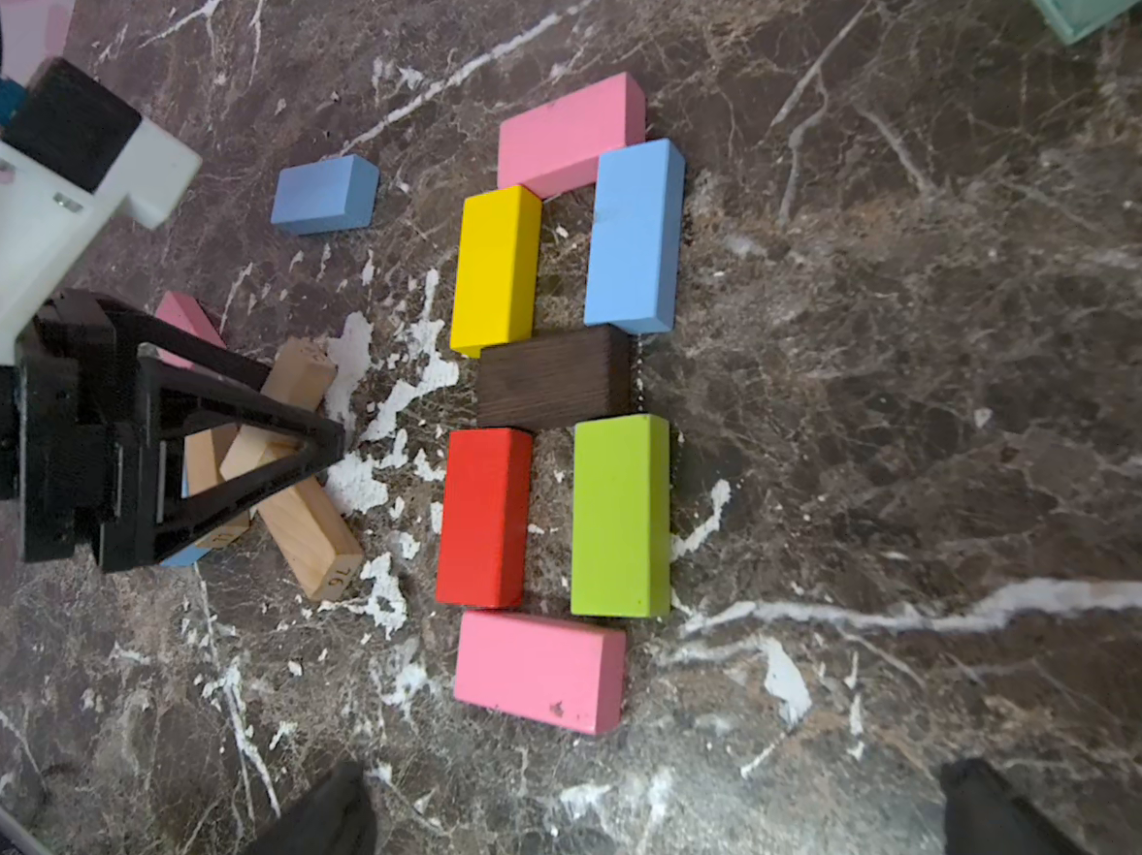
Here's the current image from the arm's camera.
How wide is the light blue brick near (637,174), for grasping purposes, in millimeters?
32 millimeters
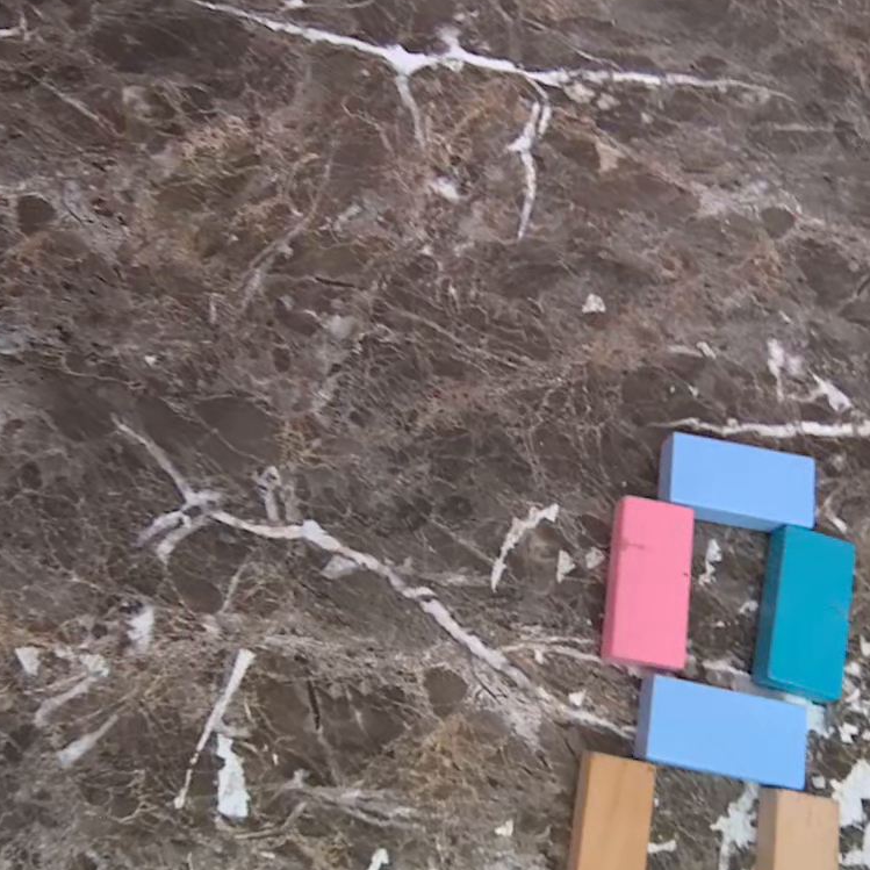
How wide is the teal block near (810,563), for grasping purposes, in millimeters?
35 millimeters
